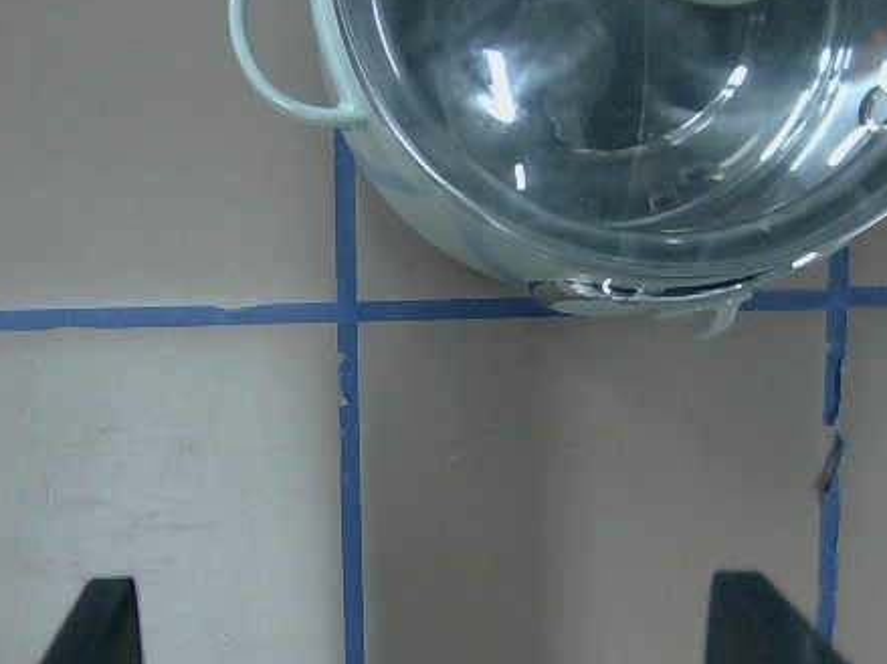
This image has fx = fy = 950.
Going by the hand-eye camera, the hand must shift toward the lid up.
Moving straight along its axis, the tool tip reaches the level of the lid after 24.0 cm.
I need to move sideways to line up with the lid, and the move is 9.7 cm to the right.
